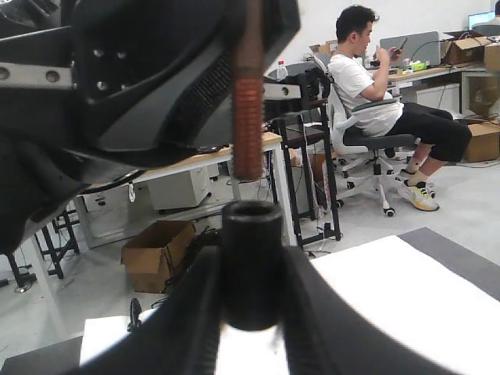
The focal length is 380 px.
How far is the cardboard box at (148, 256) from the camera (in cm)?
188.2
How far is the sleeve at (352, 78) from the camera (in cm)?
220.6
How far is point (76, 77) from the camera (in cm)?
14.2
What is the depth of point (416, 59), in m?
3.317
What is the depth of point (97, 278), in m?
2.180
